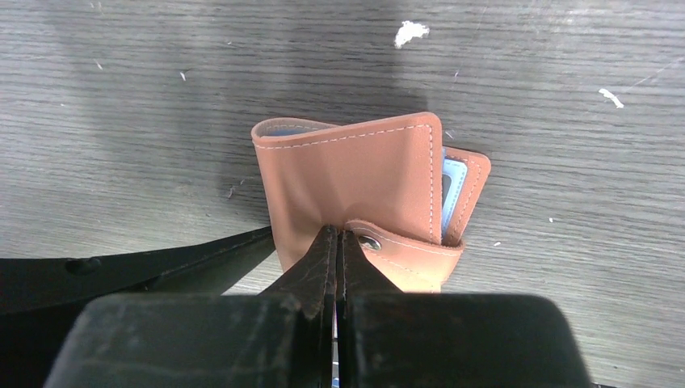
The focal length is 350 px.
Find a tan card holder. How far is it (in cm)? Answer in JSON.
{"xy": [353, 175], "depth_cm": 12.3}
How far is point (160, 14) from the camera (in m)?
0.103
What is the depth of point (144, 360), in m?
0.030
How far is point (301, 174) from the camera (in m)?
0.125
